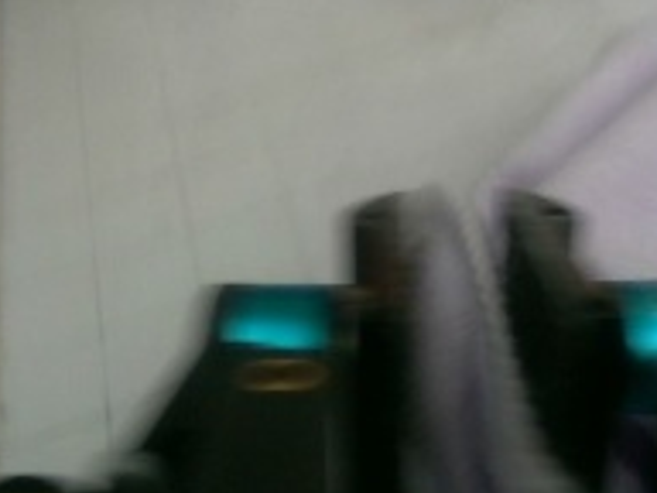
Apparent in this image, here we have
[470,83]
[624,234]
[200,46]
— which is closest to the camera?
[624,234]

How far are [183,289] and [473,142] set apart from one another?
0.08 metres

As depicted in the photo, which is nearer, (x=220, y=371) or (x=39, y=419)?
(x=220, y=371)

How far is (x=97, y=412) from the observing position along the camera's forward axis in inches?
6.14

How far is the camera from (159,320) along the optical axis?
0.546ft

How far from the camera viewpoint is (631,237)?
150mm

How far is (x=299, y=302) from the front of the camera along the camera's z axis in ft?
0.27

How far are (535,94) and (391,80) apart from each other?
3.8cm

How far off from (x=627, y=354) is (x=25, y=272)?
0.484ft

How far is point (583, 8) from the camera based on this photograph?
0.20 meters

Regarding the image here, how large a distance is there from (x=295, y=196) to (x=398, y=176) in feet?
0.08

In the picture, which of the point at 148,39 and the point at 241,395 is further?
the point at 148,39

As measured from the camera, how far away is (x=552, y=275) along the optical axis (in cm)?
8.4

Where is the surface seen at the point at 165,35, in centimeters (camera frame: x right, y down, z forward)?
(-4.8, -6.2, 22.3)

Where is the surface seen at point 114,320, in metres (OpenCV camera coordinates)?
(-0.047, 0.016, 0.168)

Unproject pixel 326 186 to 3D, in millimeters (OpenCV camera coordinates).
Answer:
(0, -14, 179)

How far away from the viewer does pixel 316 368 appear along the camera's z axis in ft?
0.23

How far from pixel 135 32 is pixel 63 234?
7.4 centimetres

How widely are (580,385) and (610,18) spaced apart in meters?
0.15

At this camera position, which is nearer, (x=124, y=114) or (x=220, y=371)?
(x=220, y=371)

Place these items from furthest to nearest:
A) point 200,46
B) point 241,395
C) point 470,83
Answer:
point 200,46
point 470,83
point 241,395

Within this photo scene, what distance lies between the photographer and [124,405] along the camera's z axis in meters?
0.16

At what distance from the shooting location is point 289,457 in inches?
2.34
